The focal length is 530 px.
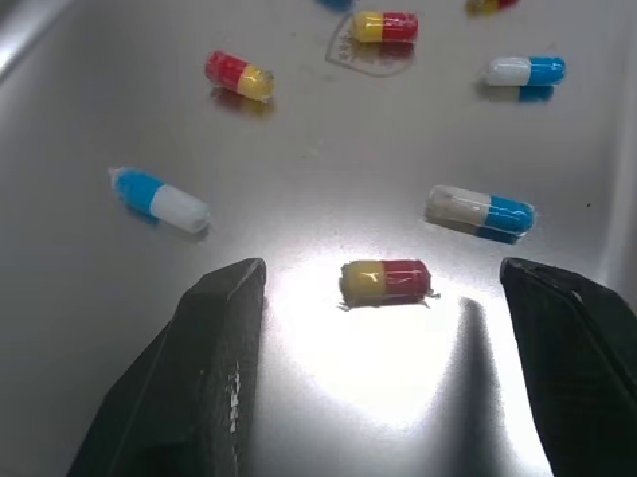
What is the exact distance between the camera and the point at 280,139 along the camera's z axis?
0.130m

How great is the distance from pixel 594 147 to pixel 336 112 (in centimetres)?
6.6

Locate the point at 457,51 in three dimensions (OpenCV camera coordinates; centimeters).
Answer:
(3.9, -5.2, 14.4)

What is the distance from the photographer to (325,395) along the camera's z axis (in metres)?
0.104

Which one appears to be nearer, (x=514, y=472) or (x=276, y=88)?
(x=514, y=472)

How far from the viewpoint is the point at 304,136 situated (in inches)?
5.15

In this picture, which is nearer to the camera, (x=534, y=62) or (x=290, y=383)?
(x=290, y=383)

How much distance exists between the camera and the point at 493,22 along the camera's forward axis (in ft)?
0.488

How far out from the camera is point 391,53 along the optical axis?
0.470 feet

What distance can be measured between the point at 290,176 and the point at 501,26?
0.079 meters

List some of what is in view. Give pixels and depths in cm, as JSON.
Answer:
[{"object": "blue-white capsule", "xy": [484, 210], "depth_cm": 11.8}]

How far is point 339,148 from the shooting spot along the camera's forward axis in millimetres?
129

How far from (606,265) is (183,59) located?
0.117 meters

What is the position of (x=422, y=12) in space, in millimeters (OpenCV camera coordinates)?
(30, -66, 150)

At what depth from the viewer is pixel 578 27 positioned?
149 mm

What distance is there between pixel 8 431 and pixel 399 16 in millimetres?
131

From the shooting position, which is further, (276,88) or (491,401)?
(276,88)

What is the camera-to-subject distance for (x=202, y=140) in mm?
129
